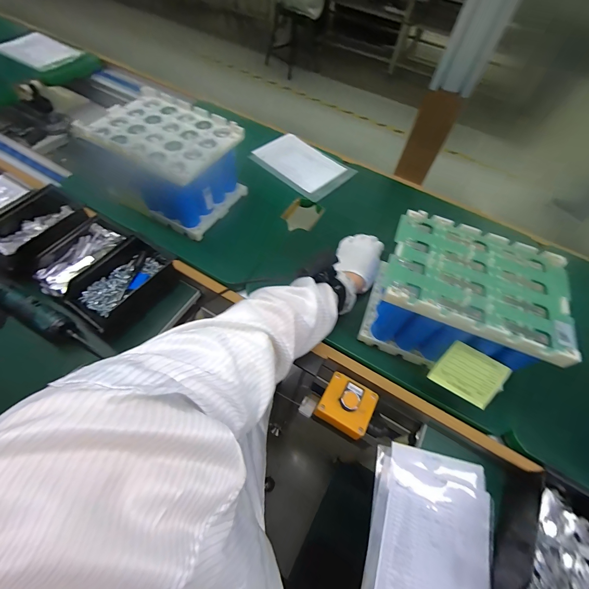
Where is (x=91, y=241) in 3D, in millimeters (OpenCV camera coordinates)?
(-395, -104, 577)

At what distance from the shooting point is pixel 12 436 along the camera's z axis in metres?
0.14

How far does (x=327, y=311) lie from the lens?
1.385 ft

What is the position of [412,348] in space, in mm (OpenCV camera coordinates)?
(194, 89, 487)

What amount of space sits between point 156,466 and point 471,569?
0.47 metres

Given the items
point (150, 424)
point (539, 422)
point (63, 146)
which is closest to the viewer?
point (150, 424)

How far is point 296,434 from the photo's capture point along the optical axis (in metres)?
1.15

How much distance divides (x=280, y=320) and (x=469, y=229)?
1.119 feet

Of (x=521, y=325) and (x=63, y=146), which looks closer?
(x=521, y=325)

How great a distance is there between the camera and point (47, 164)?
0.97 metres

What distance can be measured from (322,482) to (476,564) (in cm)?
75.4

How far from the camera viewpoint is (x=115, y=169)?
0.59 metres

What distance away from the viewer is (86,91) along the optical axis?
1.01 m

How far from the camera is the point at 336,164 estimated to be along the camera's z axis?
0.78 meters

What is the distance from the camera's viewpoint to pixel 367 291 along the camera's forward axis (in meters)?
0.55

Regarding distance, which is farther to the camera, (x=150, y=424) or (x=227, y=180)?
(x=227, y=180)

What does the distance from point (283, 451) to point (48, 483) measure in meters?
1.11

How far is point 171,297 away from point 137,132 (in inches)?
12.20

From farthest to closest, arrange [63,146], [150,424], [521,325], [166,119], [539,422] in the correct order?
[63,146]
[166,119]
[539,422]
[521,325]
[150,424]

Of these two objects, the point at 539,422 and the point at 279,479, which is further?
the point at 279,479

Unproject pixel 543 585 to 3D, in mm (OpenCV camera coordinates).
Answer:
(322, 375, 382)

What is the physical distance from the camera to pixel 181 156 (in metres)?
0.51

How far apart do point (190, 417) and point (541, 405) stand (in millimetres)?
576
